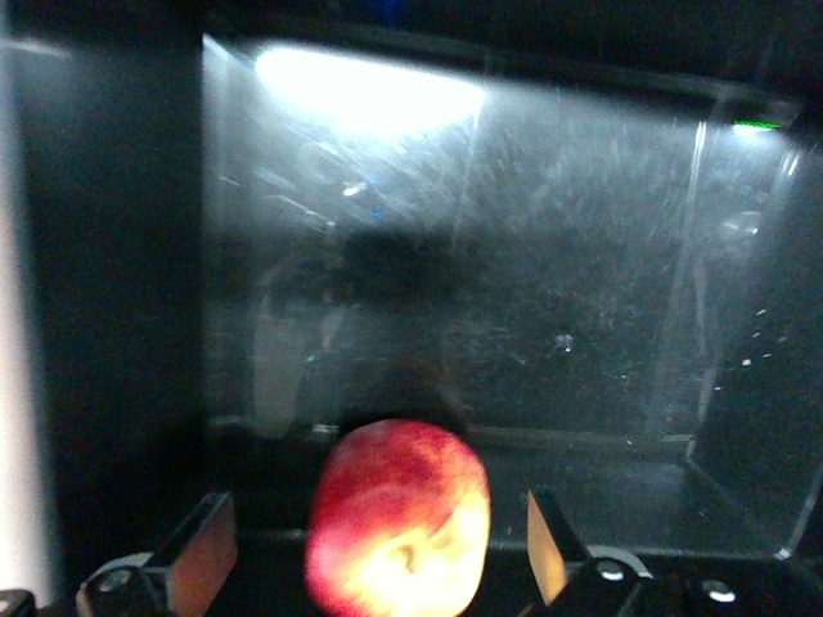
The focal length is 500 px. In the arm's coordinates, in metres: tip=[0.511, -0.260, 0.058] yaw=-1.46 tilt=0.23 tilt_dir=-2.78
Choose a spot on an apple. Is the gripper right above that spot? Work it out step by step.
Apple: at (401, 508)
Going straight down, the gripper lands at: (384, 473)
Error right in the picture ≈ 0.006 m
Error up in the picture ≈ -0.008 m
Picture right, in the arm's axes = (cos(yaw), sin(yaw)) = (cos(-1.46), sin(-1.46)) = (0.111, -0.994)
Picture up, in the arm's axes = (-sin(yaw), cos(yaw)) = (0.994, 0.111)
Move = error right · picture right + error up · picture up = 0.006 · (0.111, -0.994) + (-0.008) · (0.994, 0.111) = (-0.007, -0.007) m
Goal = tip + move = (0.511, -0.260) + (-0.007, -0.007) = (0.504, -0.267) m
Length of the move = √((-0.007)² + (-0.007)²) = 0.010 m
Lined up (within 0.02 m)? 0.010 < 0.02, so yes
